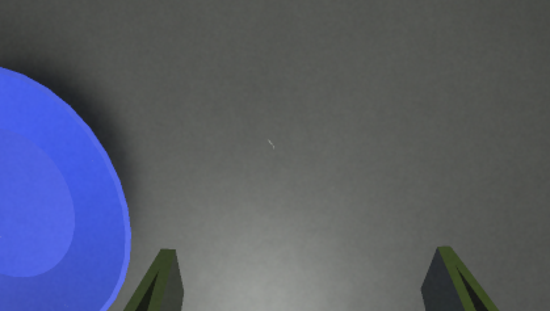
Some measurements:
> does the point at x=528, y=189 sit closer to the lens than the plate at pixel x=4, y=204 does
no
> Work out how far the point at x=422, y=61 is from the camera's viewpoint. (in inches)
9.0 in
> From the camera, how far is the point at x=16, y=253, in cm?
22.2 cm
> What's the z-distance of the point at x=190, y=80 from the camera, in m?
0.214 m
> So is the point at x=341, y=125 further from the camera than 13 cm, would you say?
yes
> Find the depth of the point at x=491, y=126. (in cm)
24.5 cm
